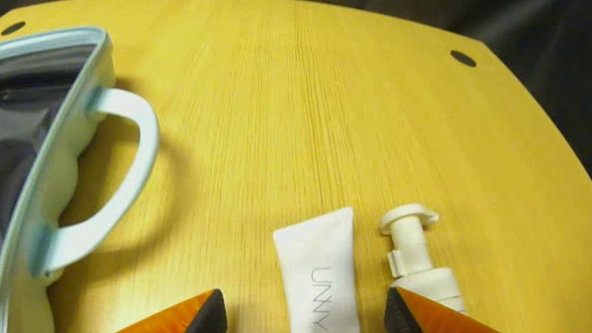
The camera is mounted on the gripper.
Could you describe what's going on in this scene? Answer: A white tube and a white bottle with a pump top lie on a yellowish wooden table, with part of a pale, handled container to the left. Two orange and black gripper fingers reach in from the bottom edge, and the background beyond the table is dark.
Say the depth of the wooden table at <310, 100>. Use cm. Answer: 32.7 cm, roughly.
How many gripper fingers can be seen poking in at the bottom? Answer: Two gripper fingers.
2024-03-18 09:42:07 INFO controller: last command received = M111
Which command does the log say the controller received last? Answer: The last command received was M111.
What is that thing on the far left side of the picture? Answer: It's a pale blue and white container with a curved handle and a dark interior, only partly in view.
